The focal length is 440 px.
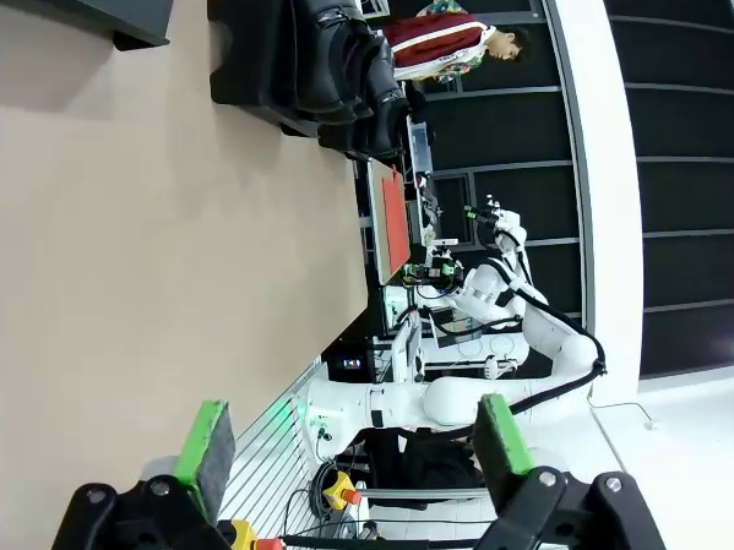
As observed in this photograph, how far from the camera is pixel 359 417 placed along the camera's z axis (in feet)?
3.305

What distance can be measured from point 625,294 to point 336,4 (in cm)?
445.0

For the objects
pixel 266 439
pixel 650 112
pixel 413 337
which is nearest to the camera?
pixel 266 439

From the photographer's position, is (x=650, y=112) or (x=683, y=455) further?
(x=650, y=112)

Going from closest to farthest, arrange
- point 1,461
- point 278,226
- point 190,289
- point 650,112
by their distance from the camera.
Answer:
1. point 1,461
2. point 190,289
3. point 278,226
4. point 650,112

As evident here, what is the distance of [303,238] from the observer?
2.507 feet

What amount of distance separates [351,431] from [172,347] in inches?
28.37

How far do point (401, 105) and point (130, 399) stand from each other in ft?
2.651

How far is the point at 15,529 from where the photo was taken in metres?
0.181

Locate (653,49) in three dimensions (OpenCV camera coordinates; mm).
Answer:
(3018, -2379, 3549)

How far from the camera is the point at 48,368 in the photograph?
0.242m

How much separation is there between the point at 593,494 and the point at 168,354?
376 mm

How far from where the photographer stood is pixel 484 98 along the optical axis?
4426 mm

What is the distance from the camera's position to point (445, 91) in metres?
4.514

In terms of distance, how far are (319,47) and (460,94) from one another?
4.460m

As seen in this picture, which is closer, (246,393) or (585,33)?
(246,393)

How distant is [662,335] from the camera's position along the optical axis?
3.964 m

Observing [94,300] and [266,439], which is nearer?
[94,300]

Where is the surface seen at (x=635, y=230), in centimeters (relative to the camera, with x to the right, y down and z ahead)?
(271.6, -45.8, 392.5)

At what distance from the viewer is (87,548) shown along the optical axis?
0.071 m

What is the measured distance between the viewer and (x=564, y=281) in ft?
14.447

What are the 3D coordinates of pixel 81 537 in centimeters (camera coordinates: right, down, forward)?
(-6.4, 5.9, 7.2)

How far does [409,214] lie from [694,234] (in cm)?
303.7
